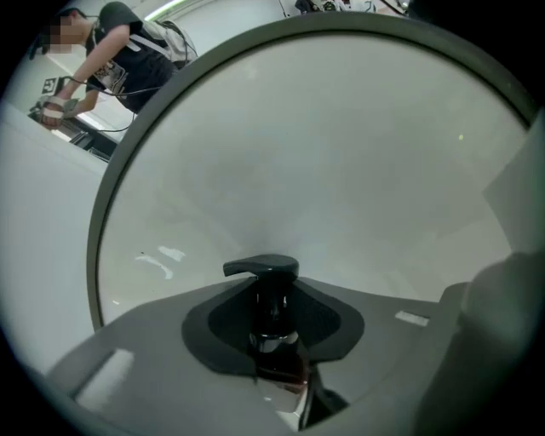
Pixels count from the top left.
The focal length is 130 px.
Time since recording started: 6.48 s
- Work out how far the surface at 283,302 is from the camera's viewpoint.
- 3.8 in.
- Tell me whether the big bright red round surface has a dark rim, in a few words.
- It's pale grey-white, not red; the rim is dark.
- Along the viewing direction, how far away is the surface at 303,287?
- 3.4 in.
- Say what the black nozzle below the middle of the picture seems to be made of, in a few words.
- plastic
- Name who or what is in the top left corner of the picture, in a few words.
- a person leaning forward
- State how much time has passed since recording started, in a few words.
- 6.48 s
